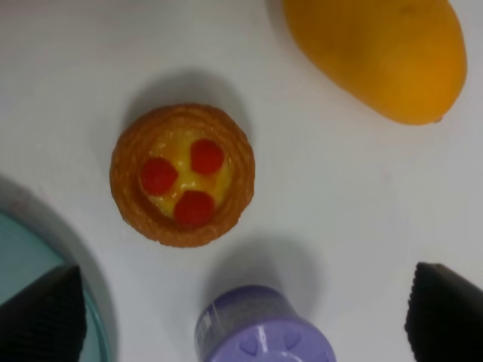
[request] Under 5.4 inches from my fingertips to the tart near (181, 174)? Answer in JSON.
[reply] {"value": true}
